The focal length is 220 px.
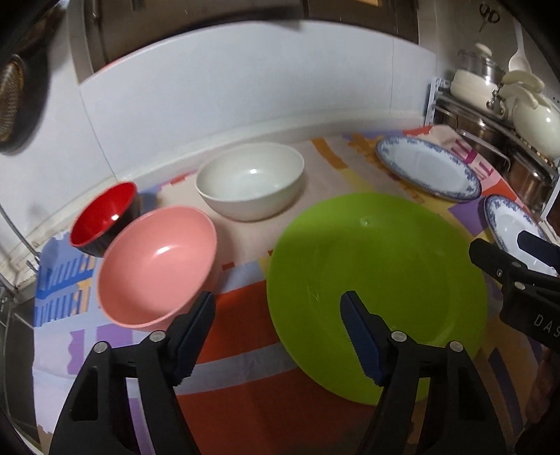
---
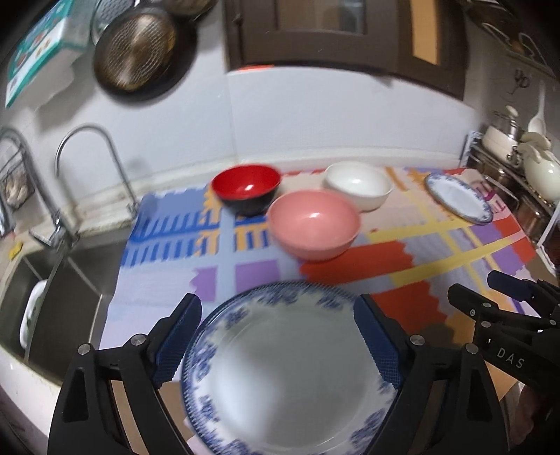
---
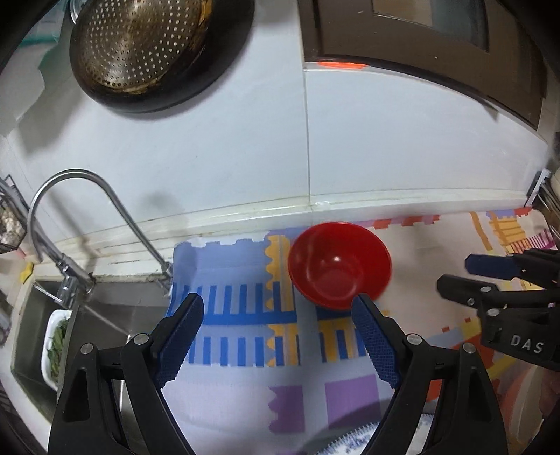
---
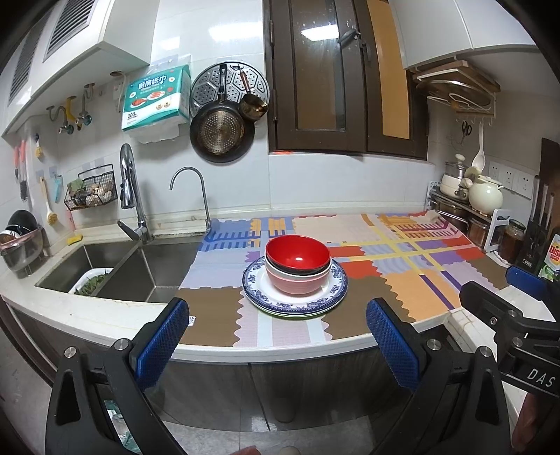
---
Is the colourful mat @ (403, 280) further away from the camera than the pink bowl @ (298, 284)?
Yes
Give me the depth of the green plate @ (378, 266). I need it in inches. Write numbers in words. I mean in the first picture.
Seven inches
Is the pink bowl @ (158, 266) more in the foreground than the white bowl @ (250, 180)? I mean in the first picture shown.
Yes
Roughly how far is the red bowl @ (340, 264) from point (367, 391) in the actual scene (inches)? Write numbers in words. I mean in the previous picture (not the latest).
Seven inches
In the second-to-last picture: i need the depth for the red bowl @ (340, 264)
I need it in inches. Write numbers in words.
Eleven inches
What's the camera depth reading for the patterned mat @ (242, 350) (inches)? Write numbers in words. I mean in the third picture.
Nine inches
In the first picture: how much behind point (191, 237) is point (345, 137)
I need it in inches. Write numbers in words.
Seven inches
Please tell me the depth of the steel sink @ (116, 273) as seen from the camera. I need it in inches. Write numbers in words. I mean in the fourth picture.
Twenty-one inches
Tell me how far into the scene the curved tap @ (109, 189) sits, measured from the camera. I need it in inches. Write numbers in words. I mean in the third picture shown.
Seven inches
